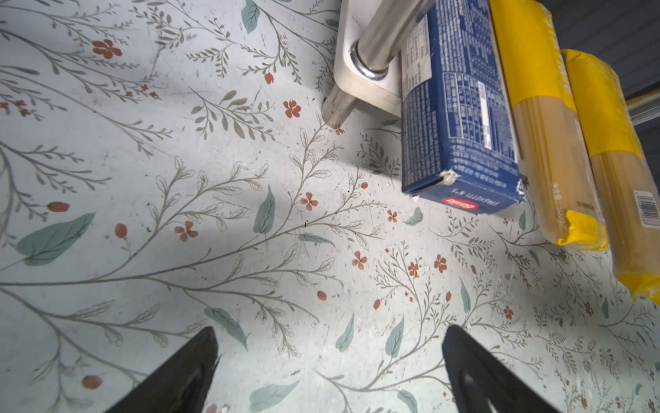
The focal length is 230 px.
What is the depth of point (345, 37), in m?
0.16
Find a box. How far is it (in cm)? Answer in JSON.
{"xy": [459, 159], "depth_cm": 12.0}
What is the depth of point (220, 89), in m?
0.18
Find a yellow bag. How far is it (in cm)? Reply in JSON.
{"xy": [555, 167], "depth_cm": 19.5}
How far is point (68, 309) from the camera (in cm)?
11.9
